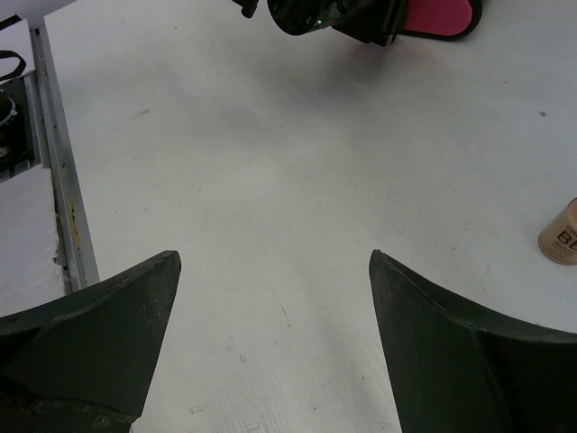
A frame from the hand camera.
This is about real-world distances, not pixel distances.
Any idea how far the spot at pixel (189, 303) is from the spot at pixel (496, 299)? Don't use digits. Twenty-seven centimetres.
Depth reading at the spot at pixel (54, 149)? Don't use digits. Forty-nine centimetres.
Calculate the distance from the spot at pixel (534, 307) to the spot at pixel (54, 149). Don't use digits. Fifty-eight centimetres.
Between the spot at pixel (36, 28) and the spot at pixel (189, 303), what's closest to the camera? The spot at pixel (189, 303).
What's the camera's distance to the spot at pixel (496, 299)? Don't use digits. Twenty-eight centimetres.
The spot at pixel (534, 307) — depth? Don't use digits. Twenty-seven centimetres.
How far does the spot at pixel (462, 230) lie from the point of view of this shot? Don't use digits. Thirty-one centimetres.
camera to the spot at pixel (416, 240) distance pls
Don't use digits. Thirty-two centimetres.
